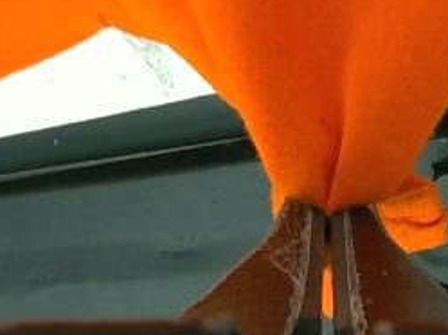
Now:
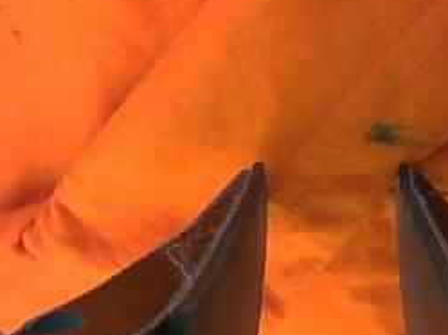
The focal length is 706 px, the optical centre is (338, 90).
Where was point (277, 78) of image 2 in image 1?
out of view
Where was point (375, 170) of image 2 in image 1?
out of view
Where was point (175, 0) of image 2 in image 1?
out of view
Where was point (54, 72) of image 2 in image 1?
out of view
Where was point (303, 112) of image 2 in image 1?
out of view
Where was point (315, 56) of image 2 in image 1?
out of view
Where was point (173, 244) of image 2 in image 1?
on the gripper
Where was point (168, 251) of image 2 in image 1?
on the gripper
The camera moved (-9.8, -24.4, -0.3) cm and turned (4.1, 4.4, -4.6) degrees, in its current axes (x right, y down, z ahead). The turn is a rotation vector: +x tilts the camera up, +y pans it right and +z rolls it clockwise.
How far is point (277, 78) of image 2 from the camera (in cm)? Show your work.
Match in image 1: out of view, so can't triangulate
Estimated depth ≈ 14.2 cm
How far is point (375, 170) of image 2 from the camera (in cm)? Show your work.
Match in image 1: out of view, so can't triangulate
Estimated depth ≈ 14.8 cm
